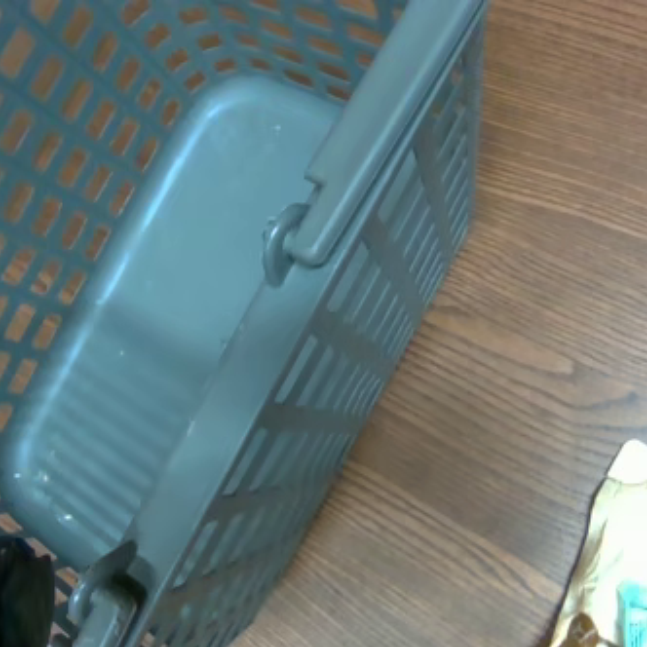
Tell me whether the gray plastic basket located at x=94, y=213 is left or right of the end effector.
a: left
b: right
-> a
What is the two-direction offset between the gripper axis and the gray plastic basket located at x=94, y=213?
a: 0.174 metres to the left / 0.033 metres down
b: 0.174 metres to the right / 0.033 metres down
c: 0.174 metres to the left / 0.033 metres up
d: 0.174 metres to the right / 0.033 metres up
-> a
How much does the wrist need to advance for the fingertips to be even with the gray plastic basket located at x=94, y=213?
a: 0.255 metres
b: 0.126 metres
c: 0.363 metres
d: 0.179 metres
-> c
